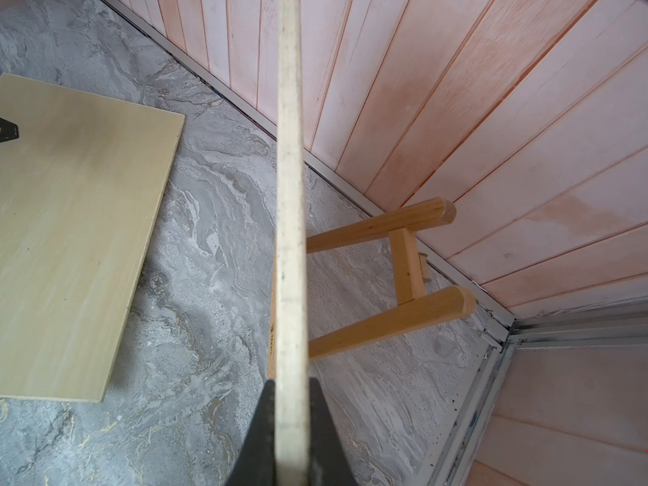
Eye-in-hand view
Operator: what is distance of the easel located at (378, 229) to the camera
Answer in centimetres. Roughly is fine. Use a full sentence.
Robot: The camera is separated from the easel located at (378, 229) by 27 centimetres.
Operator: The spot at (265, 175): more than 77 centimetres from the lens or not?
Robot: No.
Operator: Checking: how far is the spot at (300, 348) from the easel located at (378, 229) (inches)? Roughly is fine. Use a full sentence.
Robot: distance from the spot at (300, 348) to the easel located at (378, 229) is roughly 8 inches
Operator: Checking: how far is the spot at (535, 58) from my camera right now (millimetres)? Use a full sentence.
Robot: In this image, the depth of the spot at (535, 58) is roughly 279 millimetres.
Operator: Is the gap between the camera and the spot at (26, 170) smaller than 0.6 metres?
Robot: Yes.
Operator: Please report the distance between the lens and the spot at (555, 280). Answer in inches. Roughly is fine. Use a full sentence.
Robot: The spot at (555, 280) is at a depth of 17 inches.
